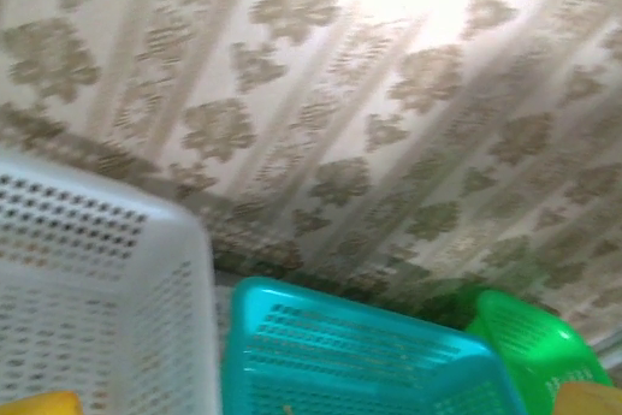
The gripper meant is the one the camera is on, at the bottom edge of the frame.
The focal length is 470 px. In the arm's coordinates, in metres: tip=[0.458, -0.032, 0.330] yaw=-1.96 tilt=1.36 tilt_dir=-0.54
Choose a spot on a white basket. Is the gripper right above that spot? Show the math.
White basket: at (67, 280)
Going straight down, the gripper lands: below the image
Offset right in the image ≈ -0.069 m
Offset up in the image ≈ 0.243 m
Image right, in the arm's axes = (cos(yaw), sin(yaw)) = (cos(-1.96), sin(-1.96)) = (-0.379, -0.925)
Image up, in the arm's axes = (-sin(yaw), cos(yaw)) = (0.925, -0.379)
Move = offset right · image right + offset up · image up = -0.069 · (-0.379, -0.925) + 0.243 · (0.925, -0.379) = (0.251, -0.028) m
Target = tip + move = (0.458, -0.032) + (0.251, -0.028) = (0.709, -0.060) m
Length of the move = √(0.251² + (-0.028)²) = 0.253 m
Lined up (within 0.02 m)? 0.253 ≥ 0.02, so no
